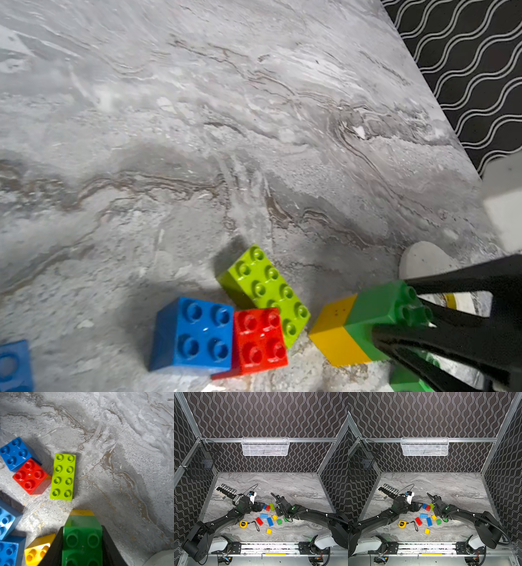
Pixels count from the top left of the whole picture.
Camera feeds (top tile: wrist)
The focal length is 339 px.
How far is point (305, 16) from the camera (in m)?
0.460
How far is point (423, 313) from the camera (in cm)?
21.6
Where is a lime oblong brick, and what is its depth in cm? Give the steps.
Pixel: (267, 292)
Edges: (235, 260), (296, 338)
Size in the image = √((296 − 235)² + (338 − 260)²) = 99 px
Physical size ≈ 6.4 cm
Depth = focal length × physical size / size in the image = 339 × 6.4 / 99 = 21.9 cm
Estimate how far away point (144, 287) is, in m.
0.205
